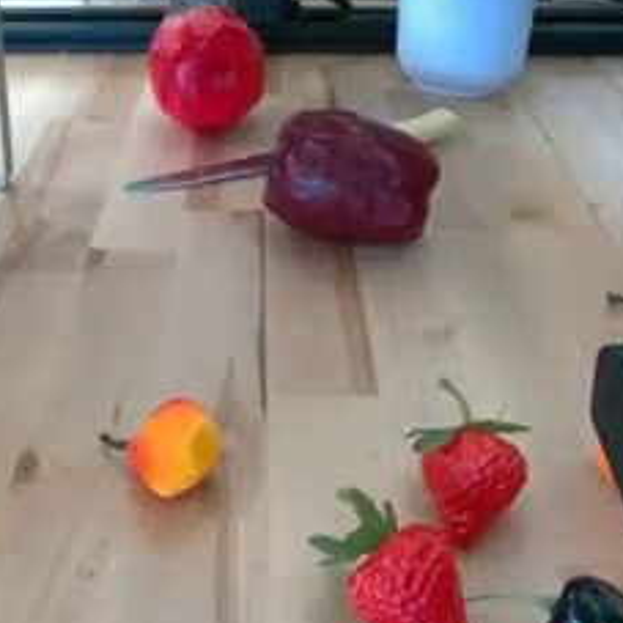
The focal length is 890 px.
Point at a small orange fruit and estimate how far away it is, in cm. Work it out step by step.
Pixel: (177, 445)
Edges: (134, 468), (215, 424)
Size in pixels = √((215 - 134)² + (468 - 424)²) = 92 px
True size ≈ 3.2 cm
Distance = focal length · true size / size in pixels = 890 · 3.2 / 92 = 31.0 cm
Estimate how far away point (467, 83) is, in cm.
66.5
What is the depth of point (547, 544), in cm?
29.3
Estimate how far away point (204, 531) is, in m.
0.30
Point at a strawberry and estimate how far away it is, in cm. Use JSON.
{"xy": [407, 599], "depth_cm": 24.9}
